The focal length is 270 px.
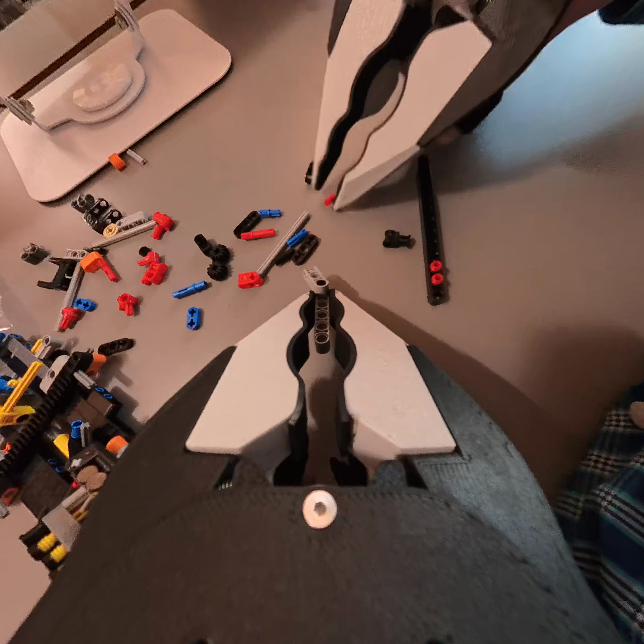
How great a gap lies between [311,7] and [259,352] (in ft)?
1.17

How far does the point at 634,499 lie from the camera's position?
9.3 centimetres

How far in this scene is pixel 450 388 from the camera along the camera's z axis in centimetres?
7.8

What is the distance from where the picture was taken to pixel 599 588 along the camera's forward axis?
0.09m

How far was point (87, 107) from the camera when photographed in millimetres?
254

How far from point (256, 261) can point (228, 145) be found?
0.383 feet

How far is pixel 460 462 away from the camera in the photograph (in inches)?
2.37

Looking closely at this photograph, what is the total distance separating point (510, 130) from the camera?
0.18m

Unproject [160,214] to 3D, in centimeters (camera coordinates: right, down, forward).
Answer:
(-12.4, -8.3, 20.8)

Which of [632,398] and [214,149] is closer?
[632,398]

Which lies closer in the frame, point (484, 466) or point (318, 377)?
point (484, 466)

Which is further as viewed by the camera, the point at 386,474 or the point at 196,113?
the point at 196,113

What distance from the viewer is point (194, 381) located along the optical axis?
0.08m

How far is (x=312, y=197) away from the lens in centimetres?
19.4

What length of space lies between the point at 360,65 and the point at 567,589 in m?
0.19

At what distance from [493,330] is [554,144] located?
0.439 ft

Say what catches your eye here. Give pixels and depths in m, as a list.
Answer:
- partly built model (42, 400): 0.170 m
- red pin (329, 199): 0.187 m

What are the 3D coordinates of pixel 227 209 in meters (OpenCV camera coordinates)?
(-0.072, -0.085, 0.205)
